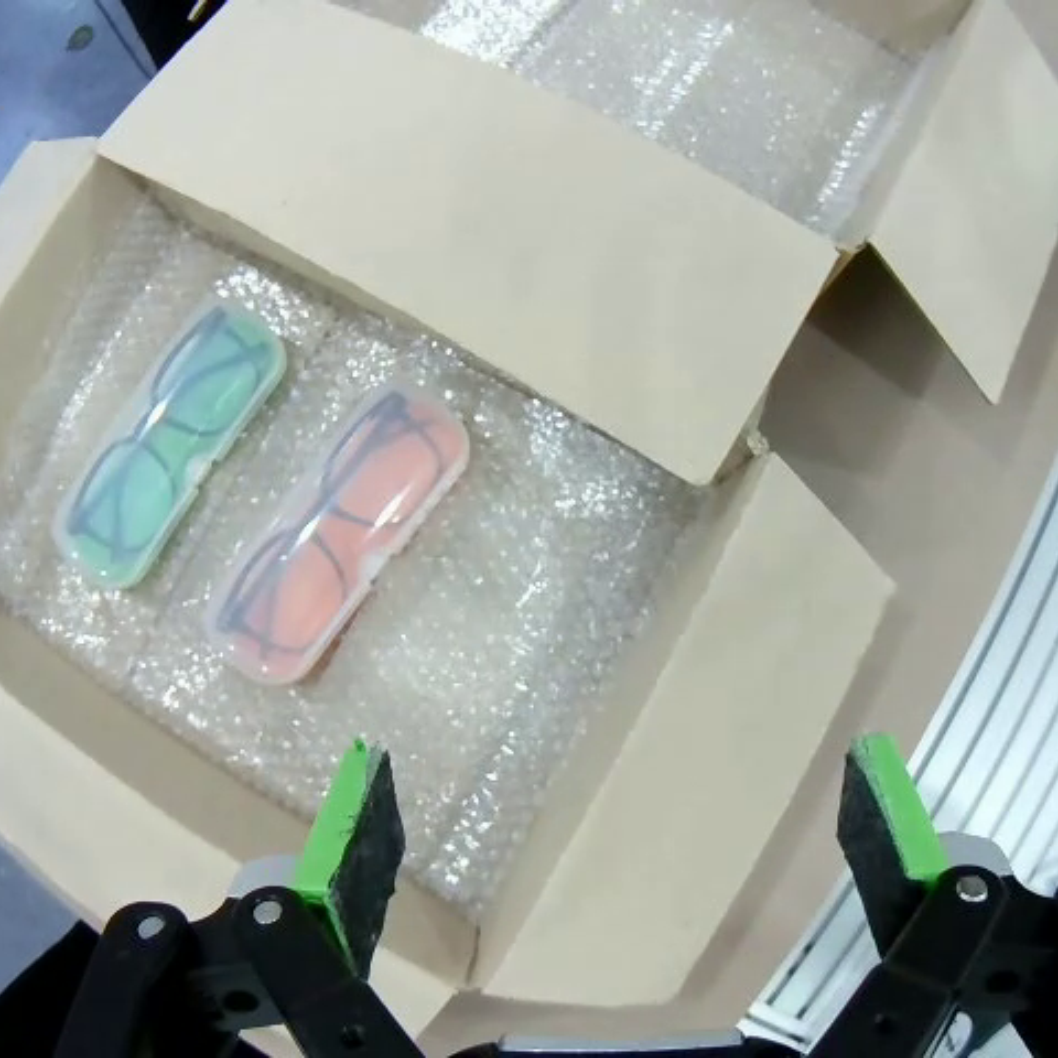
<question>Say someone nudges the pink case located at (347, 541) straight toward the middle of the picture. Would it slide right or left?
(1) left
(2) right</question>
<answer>(2) right</answer>
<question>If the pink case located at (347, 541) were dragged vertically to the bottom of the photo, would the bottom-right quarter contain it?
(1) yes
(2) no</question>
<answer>(2) no</answer>
